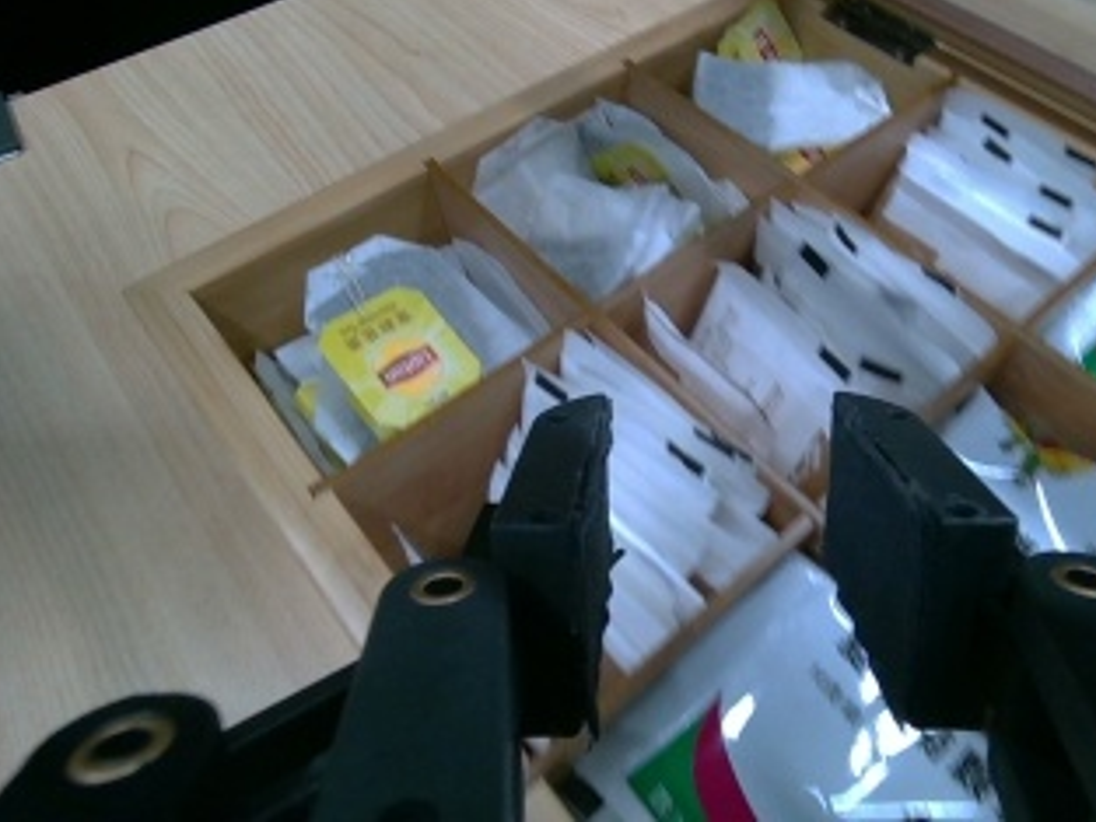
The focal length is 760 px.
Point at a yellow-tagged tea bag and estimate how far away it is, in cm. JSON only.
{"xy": [397, 355], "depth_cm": 17.9}
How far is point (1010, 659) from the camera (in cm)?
6.6
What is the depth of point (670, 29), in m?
0.238
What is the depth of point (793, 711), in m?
0.134
